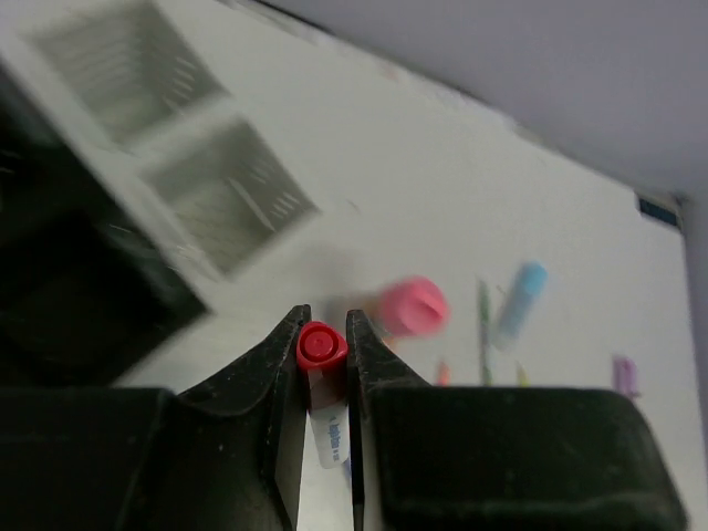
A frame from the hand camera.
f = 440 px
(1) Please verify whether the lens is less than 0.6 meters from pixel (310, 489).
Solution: yep
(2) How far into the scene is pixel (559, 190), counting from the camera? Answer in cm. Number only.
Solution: 58.5
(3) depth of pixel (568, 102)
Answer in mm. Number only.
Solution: 584
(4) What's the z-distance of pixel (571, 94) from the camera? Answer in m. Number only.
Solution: 0.569
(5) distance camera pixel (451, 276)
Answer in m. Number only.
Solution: 0.478
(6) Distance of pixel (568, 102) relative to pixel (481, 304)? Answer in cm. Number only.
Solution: 32.1
